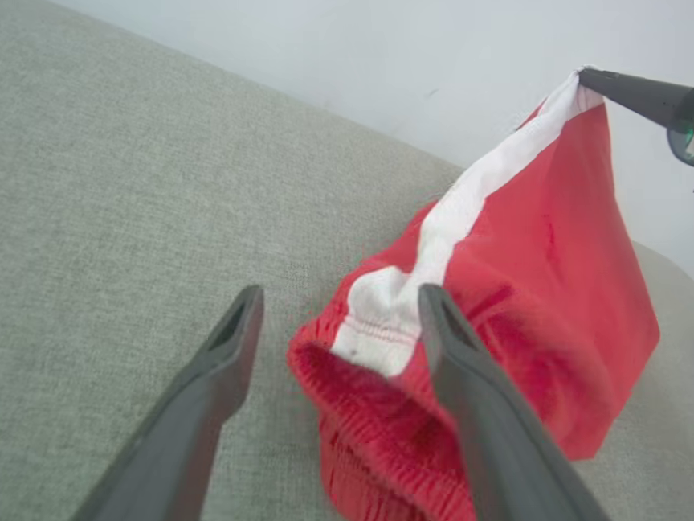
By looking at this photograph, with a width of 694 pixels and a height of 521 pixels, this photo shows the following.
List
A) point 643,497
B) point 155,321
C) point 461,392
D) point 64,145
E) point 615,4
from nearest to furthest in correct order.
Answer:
1. point 461,392
2. point 155,321
3. point 64,145
4. point 643,497
5. point 615,4

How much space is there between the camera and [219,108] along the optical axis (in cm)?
25.6

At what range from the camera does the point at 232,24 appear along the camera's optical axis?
441mm

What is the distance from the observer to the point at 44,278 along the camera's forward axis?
0.137 metres

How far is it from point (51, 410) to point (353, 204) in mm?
188

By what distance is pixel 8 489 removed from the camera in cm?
10.0

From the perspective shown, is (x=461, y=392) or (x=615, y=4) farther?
(x=615, y=4)

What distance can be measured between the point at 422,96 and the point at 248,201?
396 mm

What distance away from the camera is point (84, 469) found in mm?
110

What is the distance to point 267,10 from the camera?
0.436 m

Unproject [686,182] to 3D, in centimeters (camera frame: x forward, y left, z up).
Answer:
(66.8, -57.7, 13.2)

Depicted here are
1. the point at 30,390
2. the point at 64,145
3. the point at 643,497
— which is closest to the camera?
the point at 30,390

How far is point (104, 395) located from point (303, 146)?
0.201 metres

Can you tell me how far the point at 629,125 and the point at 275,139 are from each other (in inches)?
22.59

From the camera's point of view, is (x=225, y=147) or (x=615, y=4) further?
(x=615, y=4)

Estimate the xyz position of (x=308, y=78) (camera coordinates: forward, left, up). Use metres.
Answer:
(0.494, 0.048, 0.225)

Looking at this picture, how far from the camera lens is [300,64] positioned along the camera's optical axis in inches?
18.97

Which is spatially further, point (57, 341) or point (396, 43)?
point (396, 43)

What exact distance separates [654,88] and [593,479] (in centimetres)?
22.8

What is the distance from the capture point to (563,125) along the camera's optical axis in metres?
0.258

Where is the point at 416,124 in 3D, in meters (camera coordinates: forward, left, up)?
(0.554, -0.096, 0.188)

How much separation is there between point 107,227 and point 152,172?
43mm

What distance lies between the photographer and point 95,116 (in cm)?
19.9
